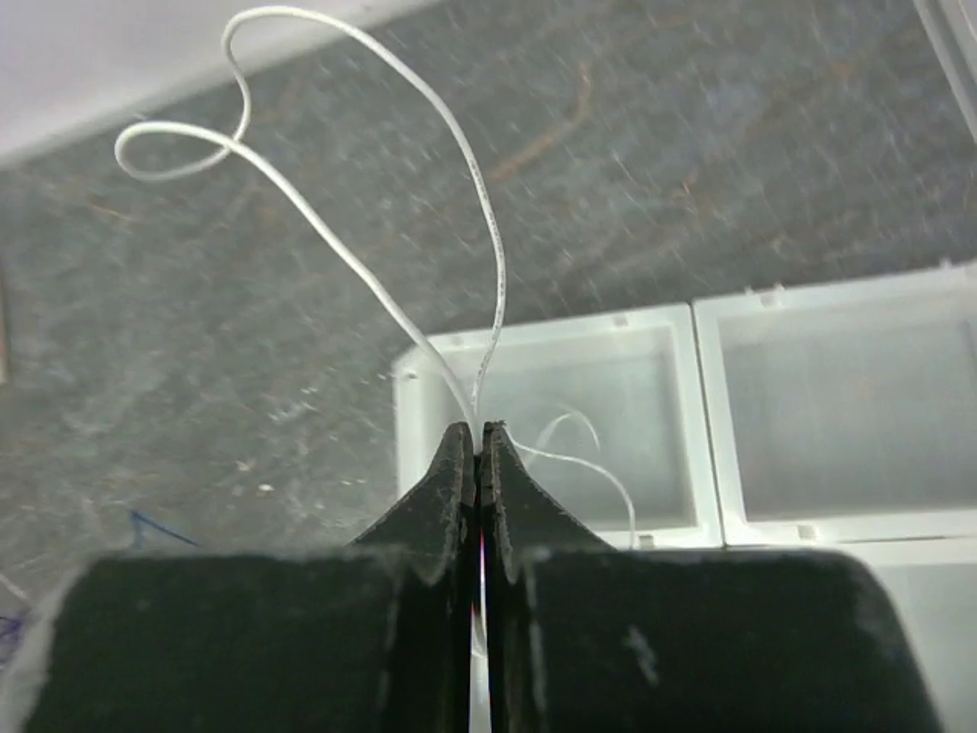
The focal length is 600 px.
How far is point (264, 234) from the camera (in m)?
0.470
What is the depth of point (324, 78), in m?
0.485
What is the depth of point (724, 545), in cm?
27.6
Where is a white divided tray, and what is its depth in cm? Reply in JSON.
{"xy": [840, 385], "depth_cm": 34.5}
